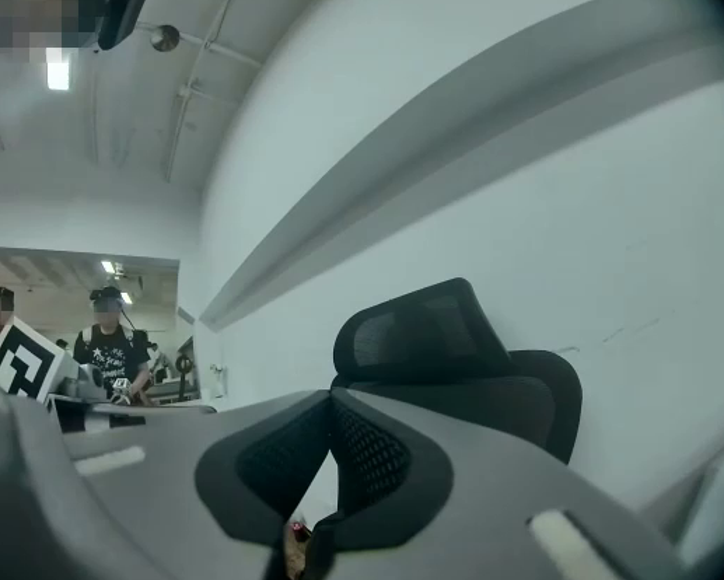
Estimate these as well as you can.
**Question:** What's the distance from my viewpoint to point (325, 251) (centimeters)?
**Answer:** The depth is 68.9 centimeters.

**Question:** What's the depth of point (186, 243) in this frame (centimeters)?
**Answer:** 177.8 centimeters, roughly.

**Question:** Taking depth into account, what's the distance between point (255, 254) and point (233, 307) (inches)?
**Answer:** They're about 31.5 inches apart.

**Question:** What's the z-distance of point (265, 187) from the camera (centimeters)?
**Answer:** Maybe 69.3 centimeters.

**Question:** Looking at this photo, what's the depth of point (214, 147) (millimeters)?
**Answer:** The camera is 1602 millimeters from point (214, 147).

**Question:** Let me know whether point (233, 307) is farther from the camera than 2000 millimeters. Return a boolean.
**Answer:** false

